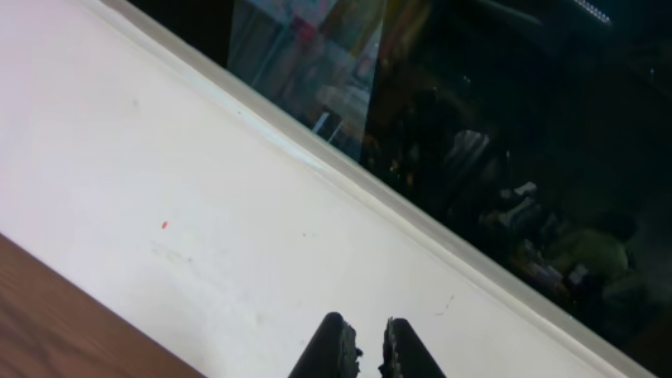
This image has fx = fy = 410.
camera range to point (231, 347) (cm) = 58
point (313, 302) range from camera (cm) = 54
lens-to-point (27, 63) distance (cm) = 54
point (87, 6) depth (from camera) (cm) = 50
